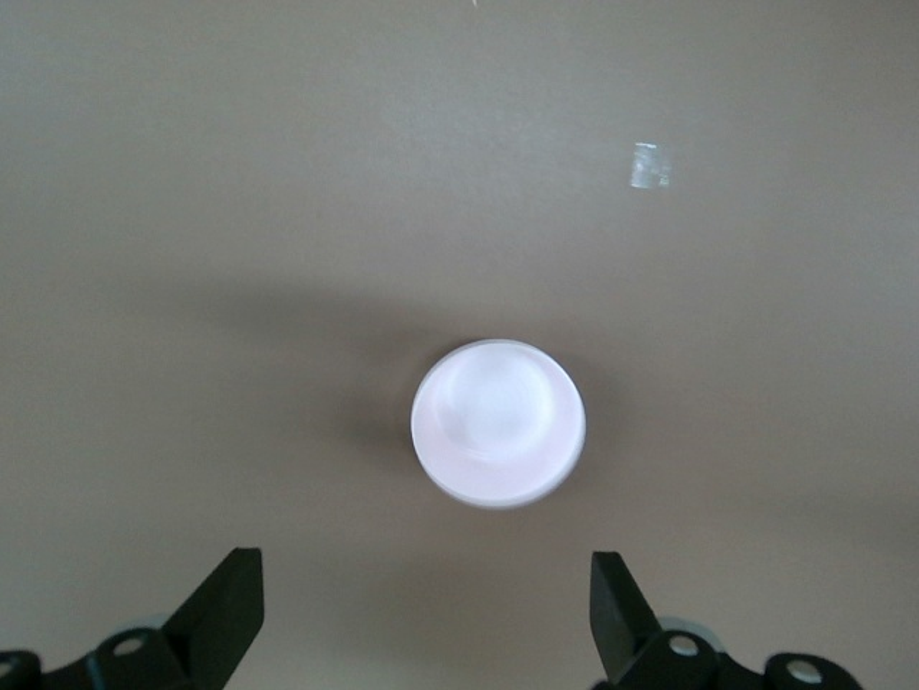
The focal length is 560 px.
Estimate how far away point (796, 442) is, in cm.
44.1
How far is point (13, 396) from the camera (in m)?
0.42
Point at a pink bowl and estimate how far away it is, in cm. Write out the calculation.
Position in the image: (497, 423)
Edges: (409, 424), (585, 424)
Apparent size = 585 − 409 = 176 px
Actual size ≈ 12.9 cm
Distance from the camera = focal length × actual size ÷ apparent size = 560 × 12.9 ÷ 176 = 41.0 cm
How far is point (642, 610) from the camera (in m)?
0.12
